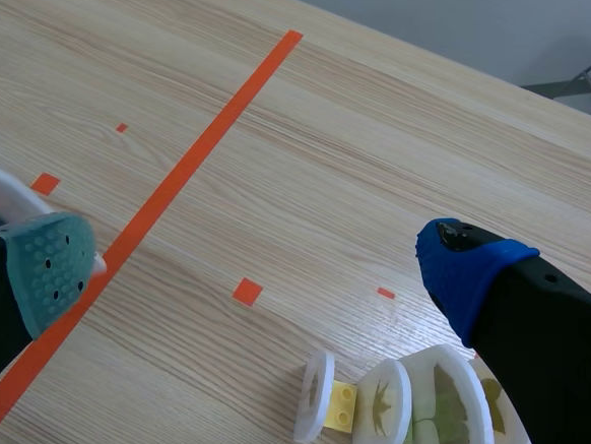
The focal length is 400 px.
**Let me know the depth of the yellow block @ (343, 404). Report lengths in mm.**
Approximately 282 millimeters.

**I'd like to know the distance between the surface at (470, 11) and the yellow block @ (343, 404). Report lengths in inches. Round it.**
Roughly 51 inches in a straight line.

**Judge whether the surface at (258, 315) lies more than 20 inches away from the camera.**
no

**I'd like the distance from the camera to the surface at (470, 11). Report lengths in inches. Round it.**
It's 47 inches away.

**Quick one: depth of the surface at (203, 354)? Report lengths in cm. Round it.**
Looks like 31 centimeters.

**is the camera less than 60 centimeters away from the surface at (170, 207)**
yes

